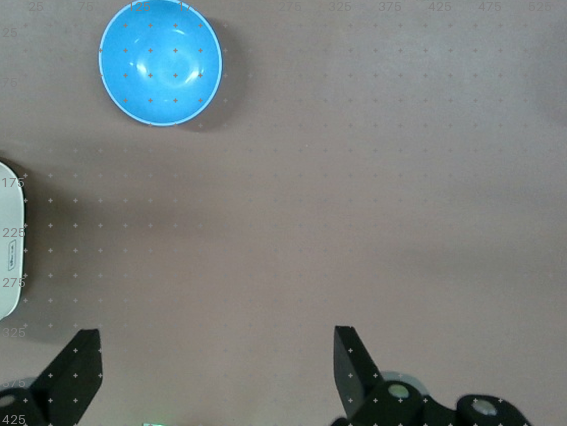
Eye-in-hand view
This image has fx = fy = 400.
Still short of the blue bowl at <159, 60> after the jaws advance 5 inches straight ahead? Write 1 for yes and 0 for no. 1
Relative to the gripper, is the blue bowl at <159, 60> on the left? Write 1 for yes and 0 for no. 1
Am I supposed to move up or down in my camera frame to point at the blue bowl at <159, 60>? Up.
